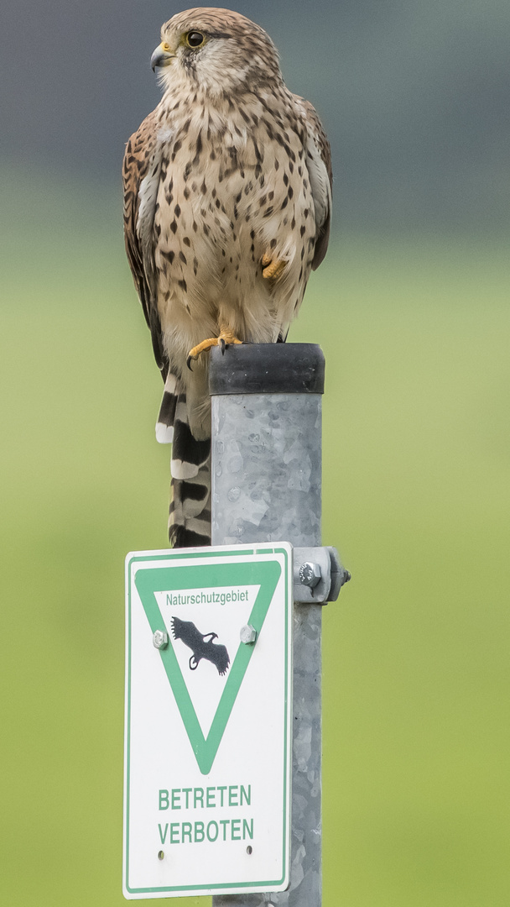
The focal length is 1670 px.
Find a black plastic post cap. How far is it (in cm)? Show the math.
Location: (268, 369)
Opposite edges: (210, 370), (325, 367)
Span in pixels = √((325 − 210)² + (370 − 367)²) = 115 px
Real span ≈ 6.5 cm
Depth = focal length × real span / span in pixels = 1670 × 6.5 / 115 = 94.4 cm
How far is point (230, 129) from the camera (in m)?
1.404
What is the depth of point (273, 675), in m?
0.897
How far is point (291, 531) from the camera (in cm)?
93.6
